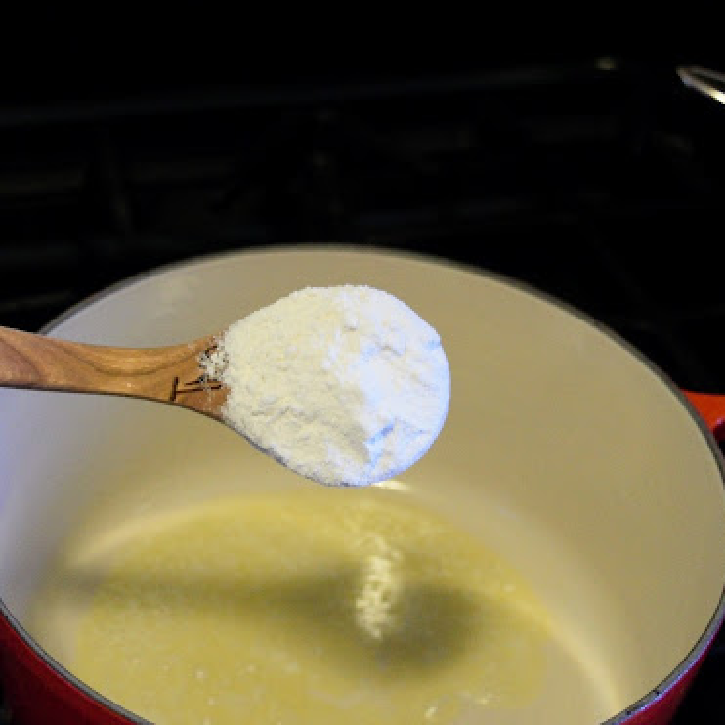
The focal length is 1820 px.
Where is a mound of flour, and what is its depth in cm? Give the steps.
Pixel: (335, 383)
Edges: (204, 358), (448, 405)
Size in pixels = √((448 − 204)² + (405 − 358)²) = 248 px
Physical size ≈ 7.6 cm
Depth = focal length × physical size ÷ size in pixels = 1820 × 7.6 ÷ 248 = 55.8 cm
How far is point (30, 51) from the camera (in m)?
0.761
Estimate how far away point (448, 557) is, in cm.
68.5
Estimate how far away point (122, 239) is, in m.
0.712
